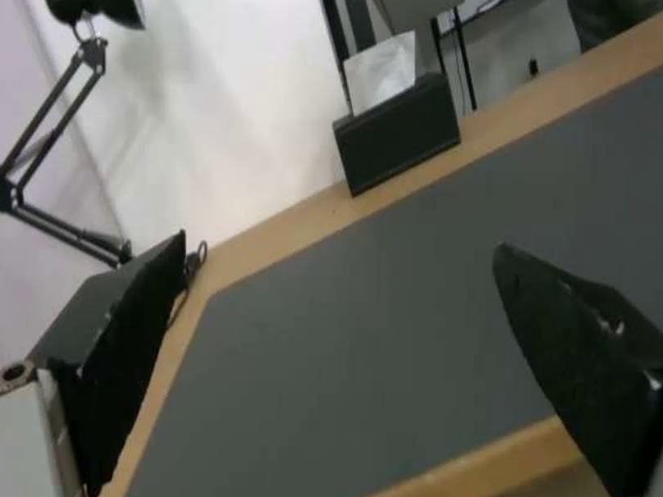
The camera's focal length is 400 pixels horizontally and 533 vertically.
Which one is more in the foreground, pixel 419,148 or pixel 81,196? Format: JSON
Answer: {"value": "pixel 419,148"}
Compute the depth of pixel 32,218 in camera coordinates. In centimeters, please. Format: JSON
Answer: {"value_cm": 62.2}
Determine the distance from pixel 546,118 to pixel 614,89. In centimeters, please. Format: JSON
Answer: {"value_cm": 8.7}
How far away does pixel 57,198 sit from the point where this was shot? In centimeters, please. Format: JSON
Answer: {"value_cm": 77.6}
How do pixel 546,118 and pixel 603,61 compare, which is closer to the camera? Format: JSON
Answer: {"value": "pixel 546,118"}
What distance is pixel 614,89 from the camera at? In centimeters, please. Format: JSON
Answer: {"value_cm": 57.4}
